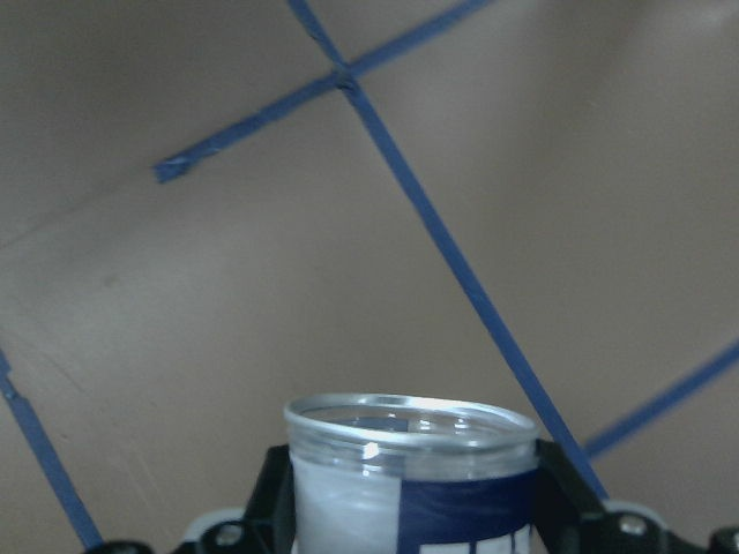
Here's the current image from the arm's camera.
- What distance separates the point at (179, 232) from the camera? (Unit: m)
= 0.291
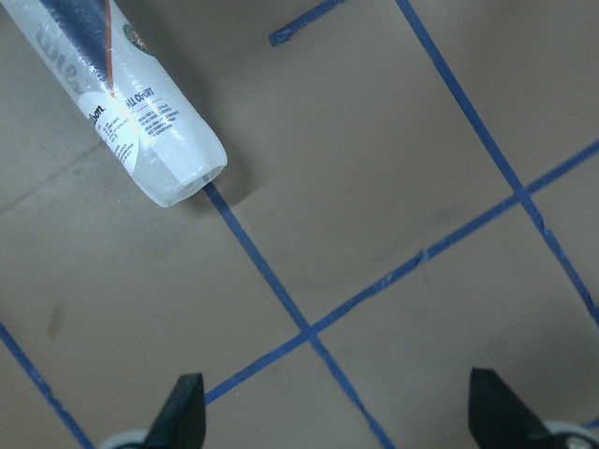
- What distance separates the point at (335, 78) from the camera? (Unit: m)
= 0.395
